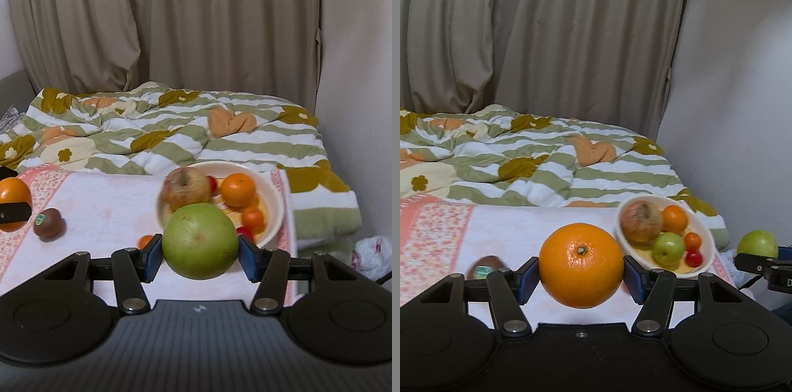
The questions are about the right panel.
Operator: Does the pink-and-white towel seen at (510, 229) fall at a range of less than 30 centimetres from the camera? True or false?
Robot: False.
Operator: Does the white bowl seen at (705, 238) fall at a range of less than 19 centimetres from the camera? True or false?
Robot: False.
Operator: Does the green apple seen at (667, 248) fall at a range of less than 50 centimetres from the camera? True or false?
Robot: True.
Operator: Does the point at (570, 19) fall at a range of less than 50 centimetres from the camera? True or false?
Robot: False.
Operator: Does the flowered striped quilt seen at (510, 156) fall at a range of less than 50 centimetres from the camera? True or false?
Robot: False.
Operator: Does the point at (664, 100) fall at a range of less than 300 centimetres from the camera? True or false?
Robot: True.
